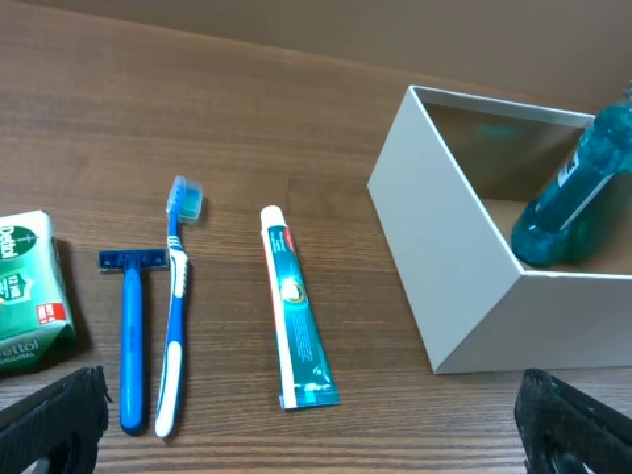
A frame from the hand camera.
the point at <4, 183> range from camera: 11.8 inches
camera range to the point at <362, 273>: 12.6 inches
the point at <362, 273> ↔ the point at <195, 435> distance: 6.3 inches
the point at <198, 429> depth estimate: 8.5 inches
